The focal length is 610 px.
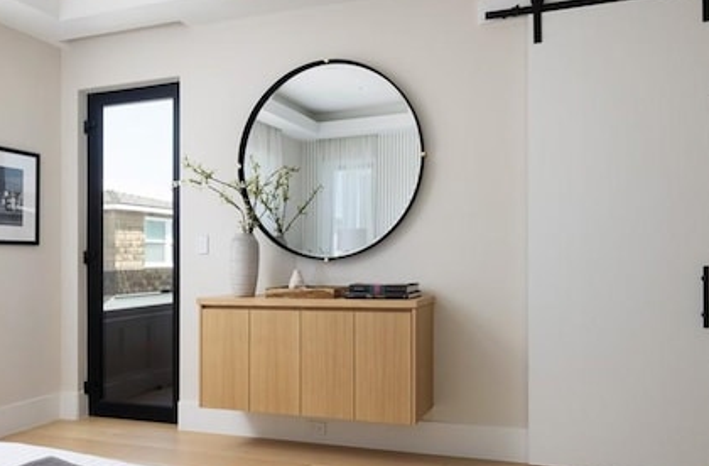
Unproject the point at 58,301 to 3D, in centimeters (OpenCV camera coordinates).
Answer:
(-209, 48, 426)

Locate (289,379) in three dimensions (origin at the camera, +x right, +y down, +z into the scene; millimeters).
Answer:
(-344, 771, 3199)

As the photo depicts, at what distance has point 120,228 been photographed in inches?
168

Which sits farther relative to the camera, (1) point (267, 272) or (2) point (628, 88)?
(1) point (267, 272)

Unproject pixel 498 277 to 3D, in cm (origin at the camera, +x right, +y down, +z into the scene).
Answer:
(77, 24, 328)

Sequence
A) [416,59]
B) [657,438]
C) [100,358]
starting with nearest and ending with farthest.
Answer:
[657,438] < [416,59] < [100,358]

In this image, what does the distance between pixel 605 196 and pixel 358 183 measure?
4.30 ft

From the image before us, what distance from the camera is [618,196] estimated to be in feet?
10.1

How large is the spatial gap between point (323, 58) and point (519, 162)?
1.31 meters

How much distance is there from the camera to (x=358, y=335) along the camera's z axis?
10.1 ft

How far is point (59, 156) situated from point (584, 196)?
3.48 metres

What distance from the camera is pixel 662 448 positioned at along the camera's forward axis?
2.94 metres

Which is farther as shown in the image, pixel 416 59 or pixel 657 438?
pixel 416 59

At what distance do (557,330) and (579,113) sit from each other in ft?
3.61

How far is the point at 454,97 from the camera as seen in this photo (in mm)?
3394

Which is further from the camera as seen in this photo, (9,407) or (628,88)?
(9,407)

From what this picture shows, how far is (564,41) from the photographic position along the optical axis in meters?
3.18

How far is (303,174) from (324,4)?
101cm

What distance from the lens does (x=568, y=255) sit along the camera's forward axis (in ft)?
10.2

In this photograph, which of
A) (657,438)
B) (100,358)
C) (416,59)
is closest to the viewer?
(657,438)

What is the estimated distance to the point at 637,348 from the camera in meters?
3.00

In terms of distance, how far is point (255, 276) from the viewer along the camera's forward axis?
139 inches

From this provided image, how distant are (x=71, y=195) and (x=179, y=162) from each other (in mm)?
871
